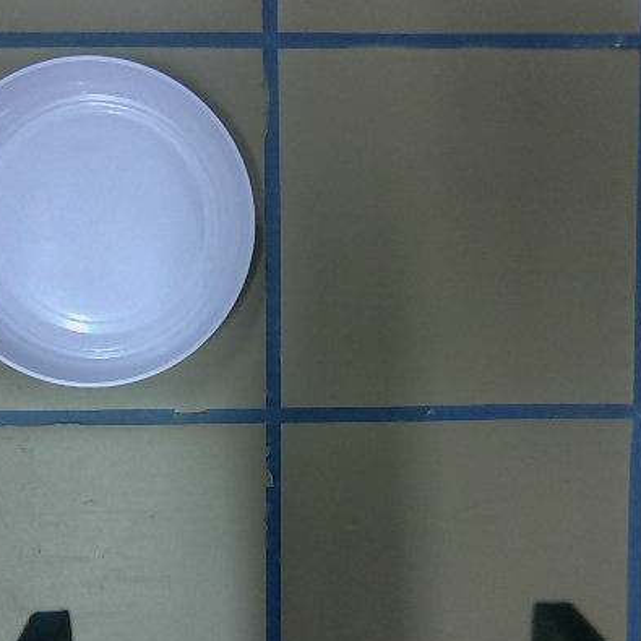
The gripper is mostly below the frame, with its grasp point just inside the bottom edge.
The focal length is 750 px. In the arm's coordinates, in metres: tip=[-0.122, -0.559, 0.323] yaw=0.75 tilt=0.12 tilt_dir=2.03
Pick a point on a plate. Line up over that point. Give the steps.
Plate: at (90, 197)
Spot straight below the gripper: (246, 444)
Offset right in the picture ≈ -0.096 m
Offset up in the picture ≈ 0.161 m
Picture right, in the arm's axes = (cos(yaw), sin(yaw)) = (cos(0.75), sin(0.75)) = (0.732, 0.682)
Picture up, in the arm's axes = (-sin(yaw), cos(yaw)) = (-0.682, 0.732)
Move = offset right · picture right + offset up · picture up = -0.096 · (0.732, 0.682) + 0.161 · (-0.682, 0.732) = (-0.180, 0.052) m
New position = tip + move = (-0.122, -0.559) + (-0.180, 0.052) = (-0.302, -0.507) m
Length of the move = √((-0.180)² + 0.052²) = 0.187 m
Lined up already (within 0.02 m)? 0.187 ≥ 0.02, so no
